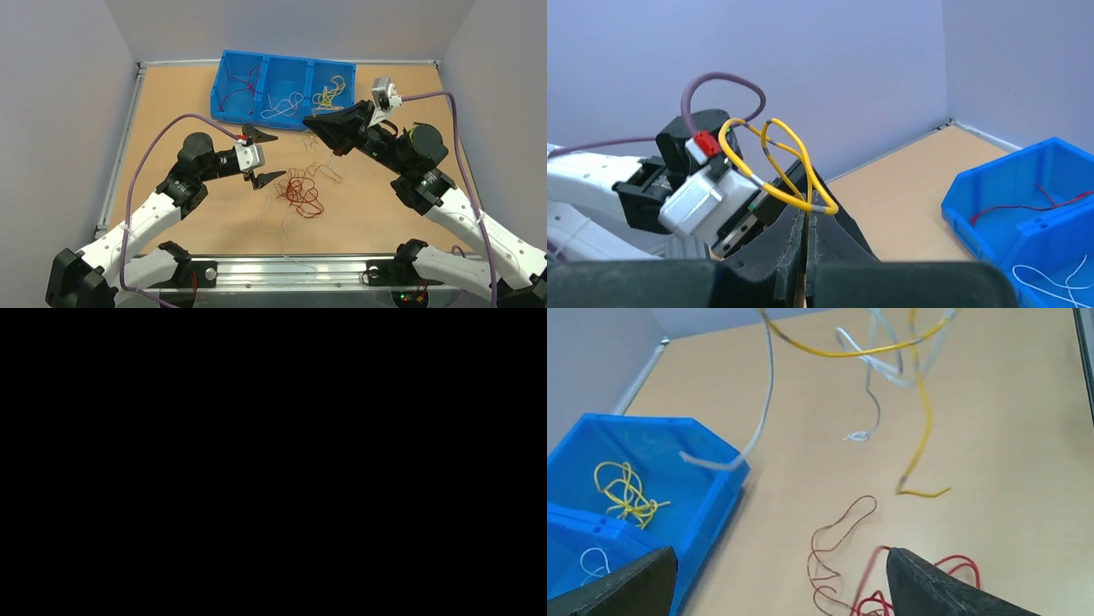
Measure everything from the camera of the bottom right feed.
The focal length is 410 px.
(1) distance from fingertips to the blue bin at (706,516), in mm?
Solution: ~313mm.
